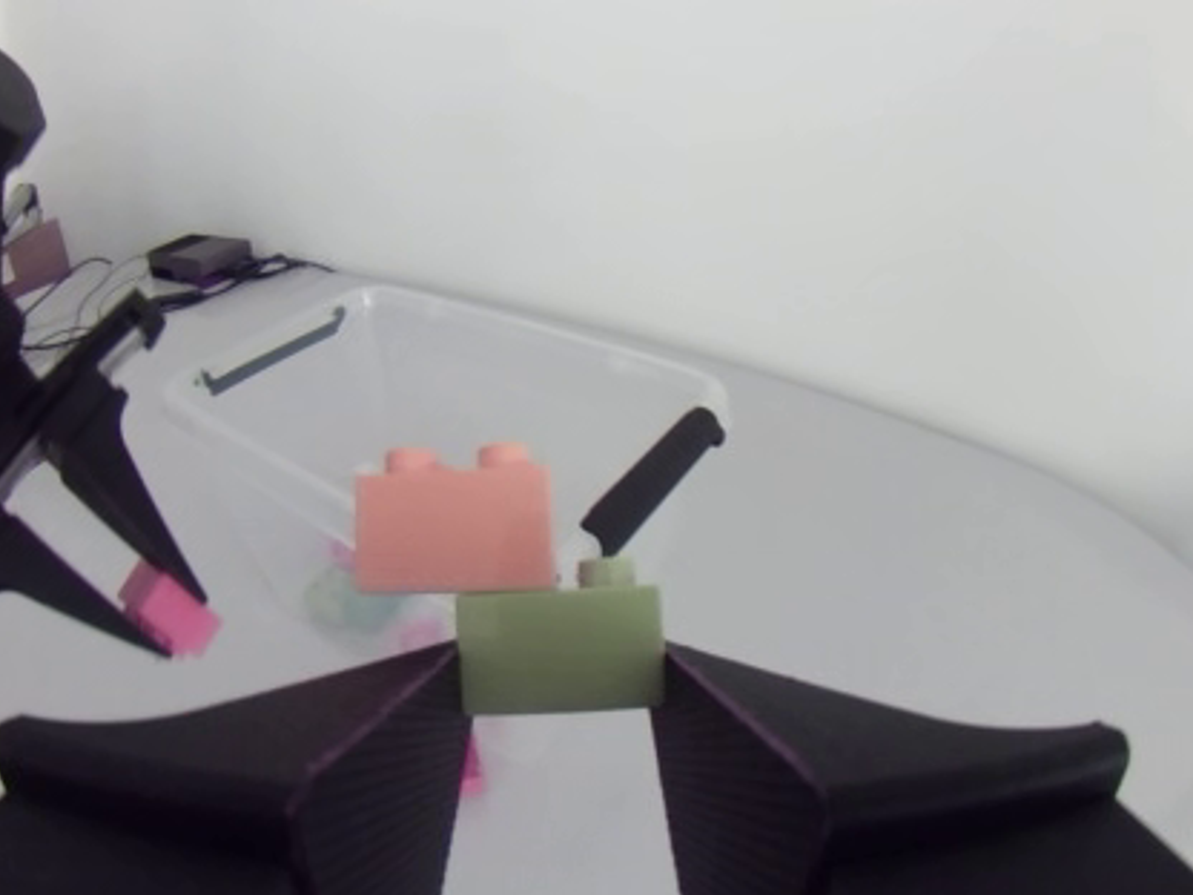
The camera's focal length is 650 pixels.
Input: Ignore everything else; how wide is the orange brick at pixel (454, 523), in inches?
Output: 0.8 inches
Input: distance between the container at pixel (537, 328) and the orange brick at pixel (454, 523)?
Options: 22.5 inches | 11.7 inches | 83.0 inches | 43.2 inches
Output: 11.7 inches
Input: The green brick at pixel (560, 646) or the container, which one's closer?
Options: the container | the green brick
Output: the green brick
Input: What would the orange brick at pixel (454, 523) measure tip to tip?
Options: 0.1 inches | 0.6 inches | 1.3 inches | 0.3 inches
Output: 1.3 inches
